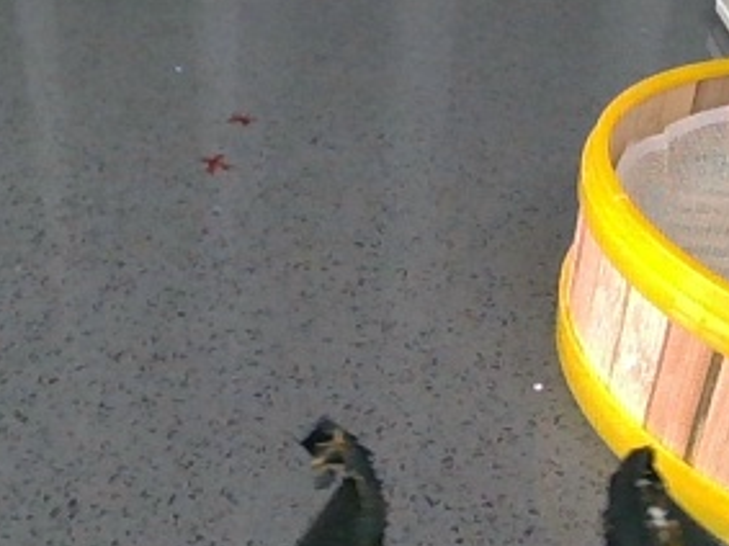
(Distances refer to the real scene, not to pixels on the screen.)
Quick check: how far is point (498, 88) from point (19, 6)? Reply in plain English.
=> Measured in 3D, the distance from point (498, 88) to point (19, 6) is 302 mm.
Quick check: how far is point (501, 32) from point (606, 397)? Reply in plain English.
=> Measured in 3D, the distance from point (501, 32) to point (606, 397) is 391 mm.
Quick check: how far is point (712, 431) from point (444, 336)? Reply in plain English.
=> Measured in 3D, the distance from point (712, 431) to point (444, 336) is 105 mm.
